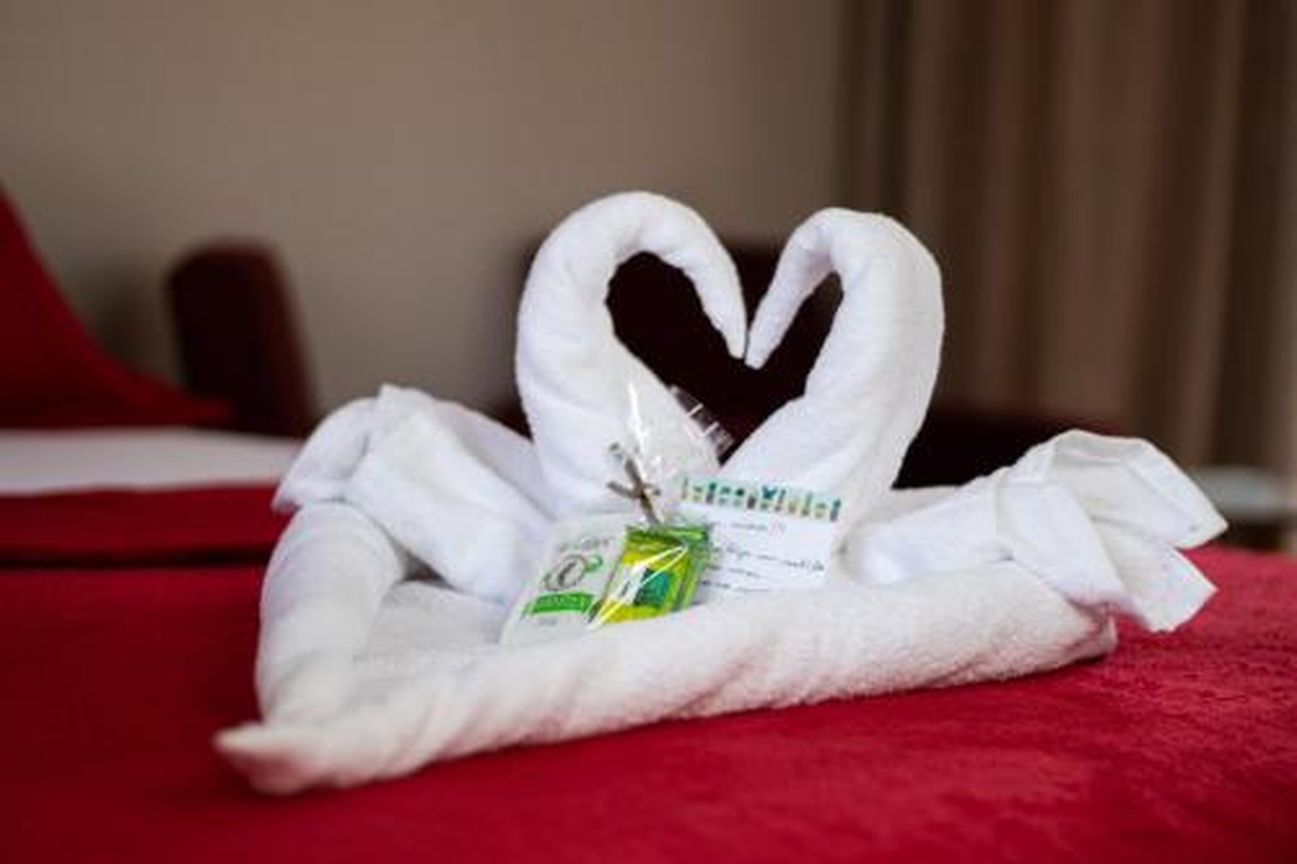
foreground pick, the white card vs the rolled towel located at (654, 670)	The rolled towel
the green and white packet z-depth	1.47 m
distance from the rolled towel located at (654, 670) to point (888, 424)	0.33 m
lens-to-small green sachet distance	1.45 m
range to point (992, 577)	1.45 m
the green and white packet located at (569, 579)–the small green sachet located at (654, 572) distance	0.06 m
nearest pick (point (756, 618), point (888, 424))	Point (756, 618)
